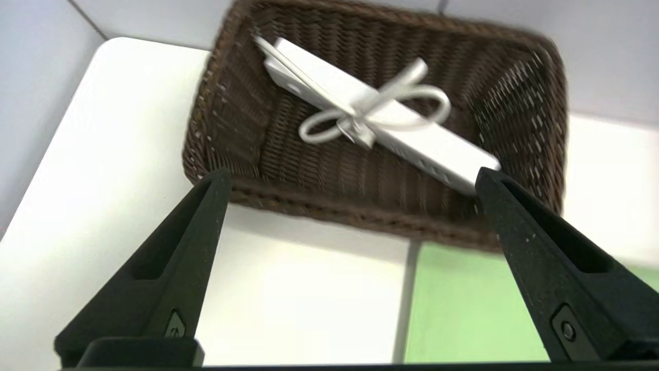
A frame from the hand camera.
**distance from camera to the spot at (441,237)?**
24.4cm.

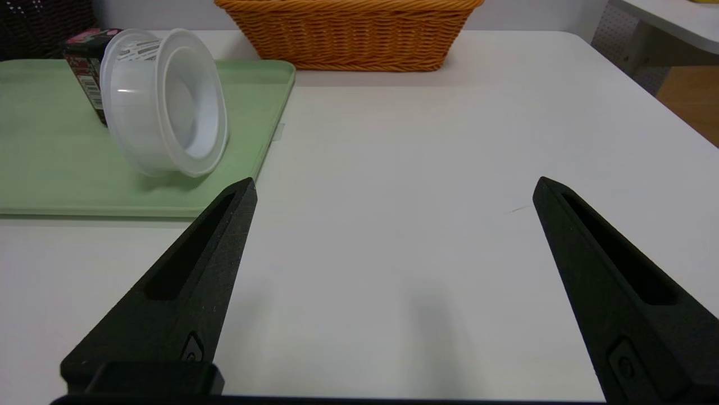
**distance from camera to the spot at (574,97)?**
40.3cm.

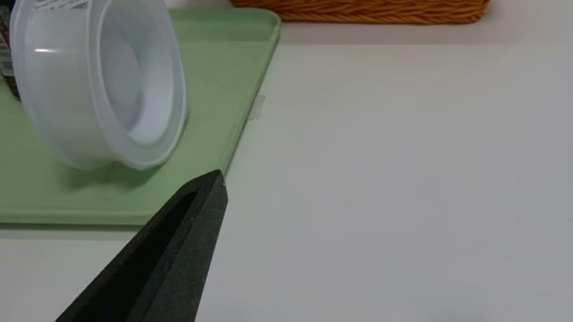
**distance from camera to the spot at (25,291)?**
25.1cm.

